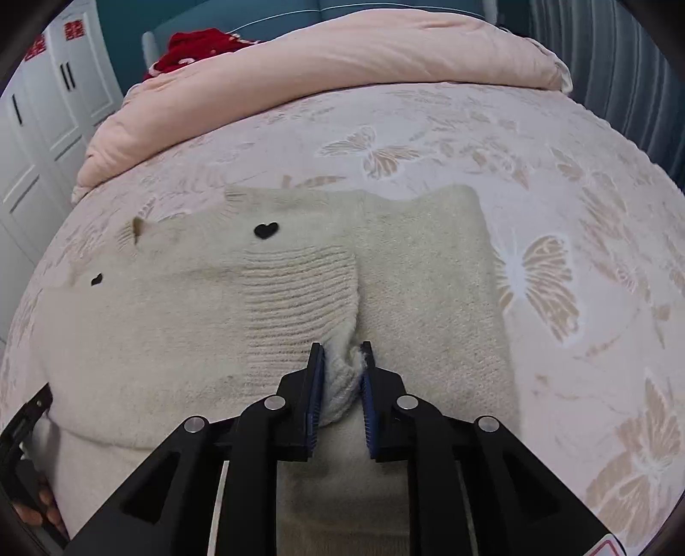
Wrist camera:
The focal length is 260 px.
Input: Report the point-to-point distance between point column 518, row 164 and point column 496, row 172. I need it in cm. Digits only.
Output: 5.2
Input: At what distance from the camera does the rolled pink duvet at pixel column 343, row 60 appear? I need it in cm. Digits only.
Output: 42.9
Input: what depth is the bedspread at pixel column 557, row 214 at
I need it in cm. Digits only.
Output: 18.1
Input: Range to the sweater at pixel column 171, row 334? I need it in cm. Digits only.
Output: 13.8
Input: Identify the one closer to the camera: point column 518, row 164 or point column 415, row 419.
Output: point column 415, row 419
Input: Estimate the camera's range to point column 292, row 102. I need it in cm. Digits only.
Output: 47.7
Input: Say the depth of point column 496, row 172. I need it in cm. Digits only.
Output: 22.5
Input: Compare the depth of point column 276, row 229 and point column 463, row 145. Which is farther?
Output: point column 463, row 145
